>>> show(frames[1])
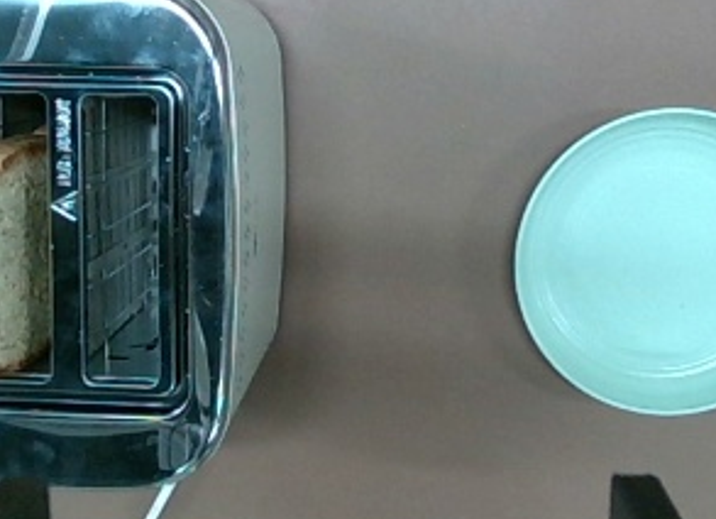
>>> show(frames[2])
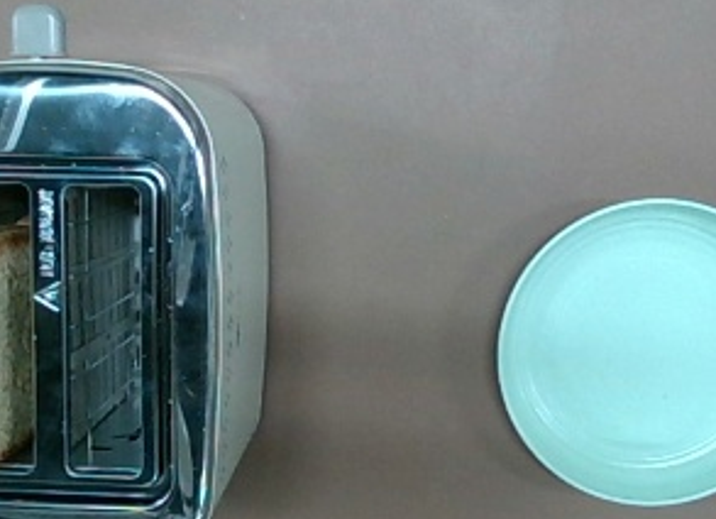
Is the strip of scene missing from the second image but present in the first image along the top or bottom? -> bottom
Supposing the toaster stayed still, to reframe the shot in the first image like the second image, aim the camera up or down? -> up
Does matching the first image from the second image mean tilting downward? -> yes
